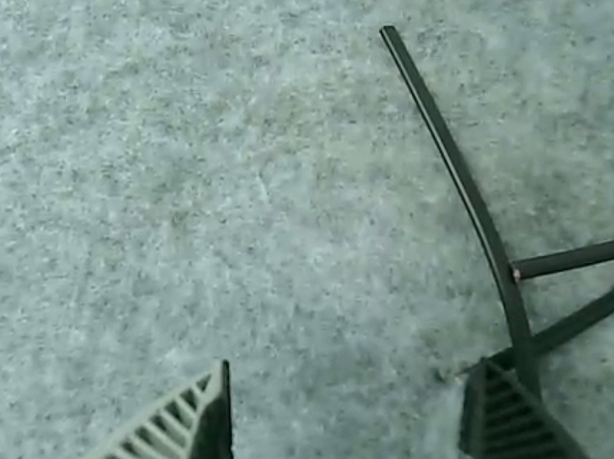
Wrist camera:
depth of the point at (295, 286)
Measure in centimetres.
Approximately 17.8cm.
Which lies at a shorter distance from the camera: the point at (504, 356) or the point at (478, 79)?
The point at (504, 356) is the nearer one.
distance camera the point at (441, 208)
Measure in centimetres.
Close to 18.3cm.
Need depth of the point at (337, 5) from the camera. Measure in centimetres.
It's 21.0cm away.
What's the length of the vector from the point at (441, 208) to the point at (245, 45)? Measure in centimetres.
Estimated: 8.0cm.
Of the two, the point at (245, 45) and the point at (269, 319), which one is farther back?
The point at (245, 45) is deeper.
